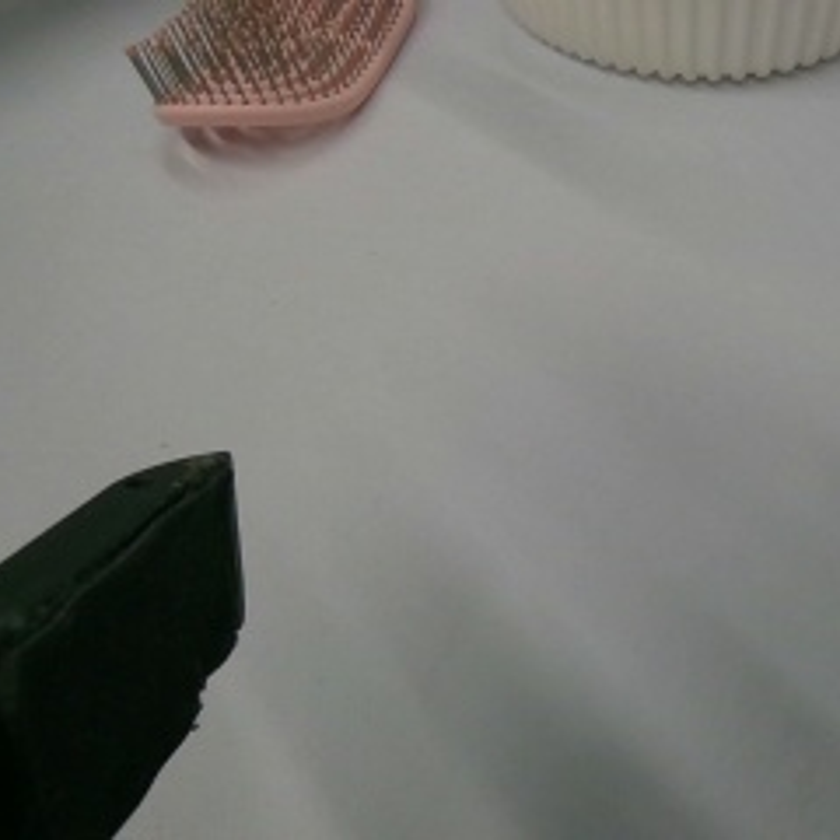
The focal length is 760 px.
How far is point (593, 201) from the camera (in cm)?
20.6
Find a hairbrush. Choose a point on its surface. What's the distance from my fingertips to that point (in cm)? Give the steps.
Where the fingertips would meet: pixel (590, 464), depth ≈ 11.2 cm
Hairbrush: pixel (250, 61), depth ≈ 25.9 cm
Forward = object depth − fingertip depth = 25.9 − 11.2 = 14.7 cm
Right of the fingertips ≈ -10.5 cm
Down from the fingertips ≈ -12.9 cm
Straight-line distance = √(forward² + right² + down²) = √(14.7² + (-10.5)² + (-12.9)²) = 22.2 cm
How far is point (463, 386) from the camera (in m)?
0.176
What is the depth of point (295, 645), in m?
0.146
